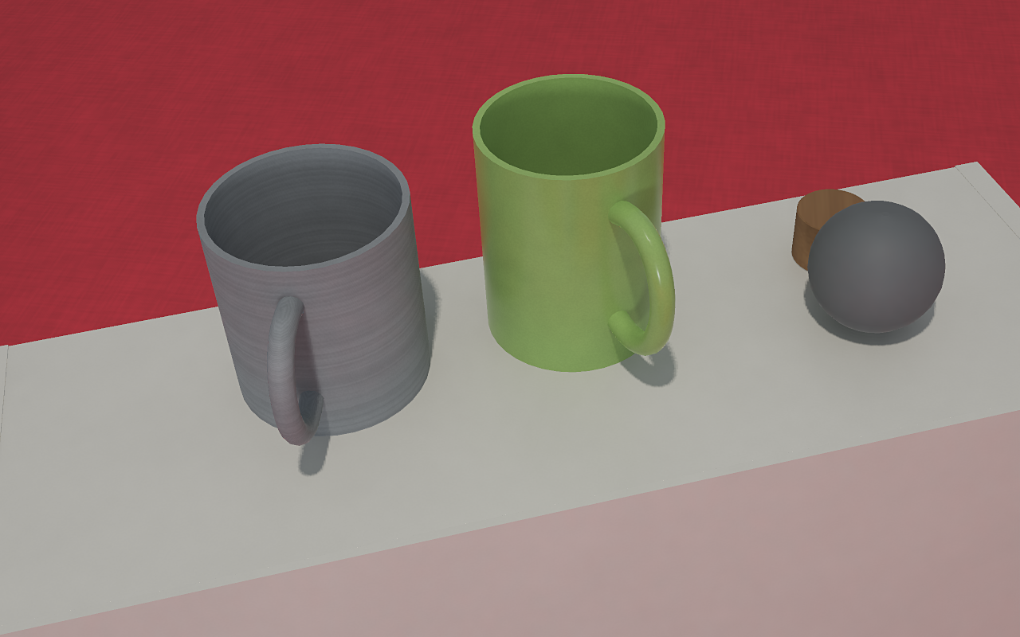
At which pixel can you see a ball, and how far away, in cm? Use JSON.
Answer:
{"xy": [876, 266], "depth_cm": 51.8}

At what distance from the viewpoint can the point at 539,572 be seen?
51.1 centimetres

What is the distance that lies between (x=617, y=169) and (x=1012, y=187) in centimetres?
95.7

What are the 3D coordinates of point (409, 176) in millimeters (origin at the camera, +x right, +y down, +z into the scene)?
(-109, -154, 1378)

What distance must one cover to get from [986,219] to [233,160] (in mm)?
978

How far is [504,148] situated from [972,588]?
30.3 centimetres

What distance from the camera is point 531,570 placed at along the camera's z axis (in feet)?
1.671

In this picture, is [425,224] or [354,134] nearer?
[425,224]

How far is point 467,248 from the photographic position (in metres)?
1.278

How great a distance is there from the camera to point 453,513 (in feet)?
1.612

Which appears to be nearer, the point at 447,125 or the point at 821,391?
the point at 821,391

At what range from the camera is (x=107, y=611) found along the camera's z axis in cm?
46.5

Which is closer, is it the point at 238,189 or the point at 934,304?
the point at 238,189

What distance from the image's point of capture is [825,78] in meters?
1.484

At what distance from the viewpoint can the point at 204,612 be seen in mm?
478

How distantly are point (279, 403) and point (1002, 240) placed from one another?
0.351m

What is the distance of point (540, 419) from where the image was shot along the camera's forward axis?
527 mm

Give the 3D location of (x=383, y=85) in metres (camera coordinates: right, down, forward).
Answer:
(-0.151, -0.279, 1.521)
